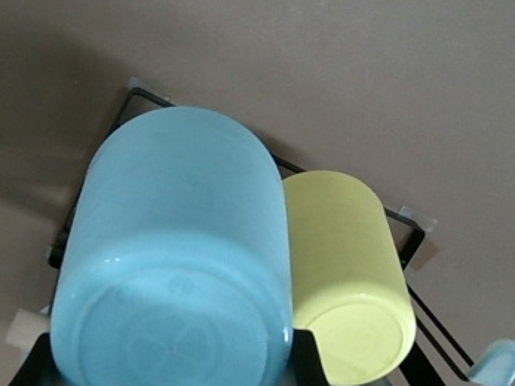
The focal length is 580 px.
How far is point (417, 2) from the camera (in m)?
0.36
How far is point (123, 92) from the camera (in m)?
0.36
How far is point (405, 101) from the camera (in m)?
0.39
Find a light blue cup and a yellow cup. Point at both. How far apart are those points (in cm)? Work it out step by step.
Light blue cup: at (171, 315), depth ~ 12.8 cm
Yellow cup: at (349, 288), depth ~ 23.7 cm
Offset in the image plane ~ 6.9 cm
Depth offset = 23.7 - 12.8 = 10.9 cm
Distance = sqrt(offset in the image plane**2 + depth offset**2) = sqrt(6.9**2 + 10.9**2) = 12.9 cm
